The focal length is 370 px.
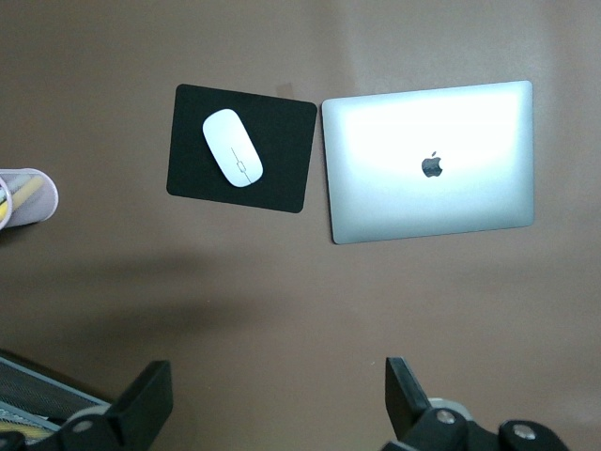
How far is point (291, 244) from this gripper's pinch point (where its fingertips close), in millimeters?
391

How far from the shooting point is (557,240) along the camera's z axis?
551 millimetres

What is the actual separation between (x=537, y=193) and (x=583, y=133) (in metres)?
0.10

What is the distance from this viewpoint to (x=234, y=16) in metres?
0.51

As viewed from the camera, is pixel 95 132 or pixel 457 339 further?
pixel 457 339

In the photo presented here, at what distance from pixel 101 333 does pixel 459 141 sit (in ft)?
2.04

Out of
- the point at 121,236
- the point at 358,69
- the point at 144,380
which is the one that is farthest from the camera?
the point at 121,236

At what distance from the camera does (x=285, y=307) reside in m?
0.57

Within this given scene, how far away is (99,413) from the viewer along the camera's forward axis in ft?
0.36

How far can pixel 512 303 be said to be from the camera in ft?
1.85

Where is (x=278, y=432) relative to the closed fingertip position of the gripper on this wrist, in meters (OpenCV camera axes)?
(-0.031, 0.274, 0.433)

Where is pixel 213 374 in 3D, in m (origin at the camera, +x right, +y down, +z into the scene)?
(-0.145, 0.233, 0.583)

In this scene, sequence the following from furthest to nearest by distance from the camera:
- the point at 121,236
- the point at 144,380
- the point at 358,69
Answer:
the point at 121,236
the point at 358,69
the point at 144,380

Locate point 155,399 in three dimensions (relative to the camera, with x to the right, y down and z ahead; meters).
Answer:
(-0.055, 0.063, 0.134)

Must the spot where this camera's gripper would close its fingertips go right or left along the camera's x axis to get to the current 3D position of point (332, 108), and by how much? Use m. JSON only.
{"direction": "right", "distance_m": 0.052}

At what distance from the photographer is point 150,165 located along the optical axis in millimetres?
537

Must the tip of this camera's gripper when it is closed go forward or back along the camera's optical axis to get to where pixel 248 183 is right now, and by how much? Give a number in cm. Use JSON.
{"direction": "forward", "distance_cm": 36.2}

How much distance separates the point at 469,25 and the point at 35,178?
65.4 cm

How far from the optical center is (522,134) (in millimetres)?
525

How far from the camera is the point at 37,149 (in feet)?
1.75

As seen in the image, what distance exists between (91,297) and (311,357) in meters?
0.36

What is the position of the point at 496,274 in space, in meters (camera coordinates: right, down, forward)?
(0.298, 0.070, 0.559)

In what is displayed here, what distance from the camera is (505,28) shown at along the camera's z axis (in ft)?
1.67

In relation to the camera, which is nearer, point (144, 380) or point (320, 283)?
point (144, 380)

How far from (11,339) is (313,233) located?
50.9cm

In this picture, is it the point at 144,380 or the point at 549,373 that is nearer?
the point at 144,380

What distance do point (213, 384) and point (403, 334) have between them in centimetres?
31.5
